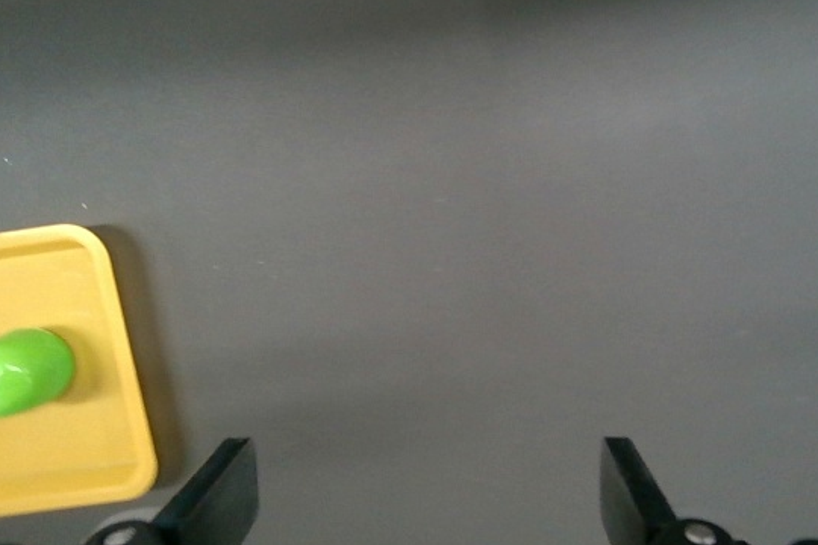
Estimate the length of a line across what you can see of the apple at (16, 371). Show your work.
Physical size ≈ 7.1 cm
Opposite edges: (3, 334), (31, 410)
Size in pixels = √((31 - 3)² + (410 - 334)²) = 81 px
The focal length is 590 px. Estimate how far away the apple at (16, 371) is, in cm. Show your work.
Distance = focal length × physical size / size in pixels = 590 × 7.1 / 81 = 51.7 cm
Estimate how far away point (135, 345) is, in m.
0.55
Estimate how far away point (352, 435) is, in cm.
56.5
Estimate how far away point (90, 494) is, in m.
0.55
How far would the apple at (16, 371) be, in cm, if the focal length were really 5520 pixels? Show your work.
Distance = focal length × physical size / size in pixels = 5520 × 7.1 / 81 = 483.9 cm
